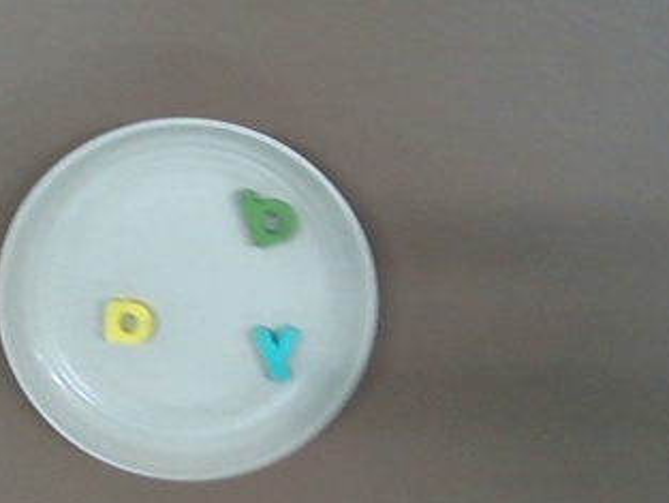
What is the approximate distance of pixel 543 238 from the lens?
47.1 centimetres

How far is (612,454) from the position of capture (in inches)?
19.95

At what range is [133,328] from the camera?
44.7 cm

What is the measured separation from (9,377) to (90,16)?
0.669ft

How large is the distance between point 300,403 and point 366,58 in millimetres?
189

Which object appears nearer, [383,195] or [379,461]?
[383,195]

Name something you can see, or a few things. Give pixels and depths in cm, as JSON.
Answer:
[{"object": "beige plate", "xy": [157, 217], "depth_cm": 43.6}]

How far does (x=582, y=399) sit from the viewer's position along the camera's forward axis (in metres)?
0.496

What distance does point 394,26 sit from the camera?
0.434 metres

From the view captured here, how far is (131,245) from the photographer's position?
43.8cm

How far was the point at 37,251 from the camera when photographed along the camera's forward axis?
0.420 metres

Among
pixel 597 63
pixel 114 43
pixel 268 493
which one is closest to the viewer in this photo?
pixel 114 43

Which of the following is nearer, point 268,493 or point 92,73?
point 92,73

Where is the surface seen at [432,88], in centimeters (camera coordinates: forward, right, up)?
(44.4, 5.0, 8.4)

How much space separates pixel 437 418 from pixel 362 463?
2.01 inches

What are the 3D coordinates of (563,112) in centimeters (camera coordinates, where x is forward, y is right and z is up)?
(45.6, 11.8, 7.2)

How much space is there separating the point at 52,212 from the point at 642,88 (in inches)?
12.38

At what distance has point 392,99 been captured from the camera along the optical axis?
44.2 cm
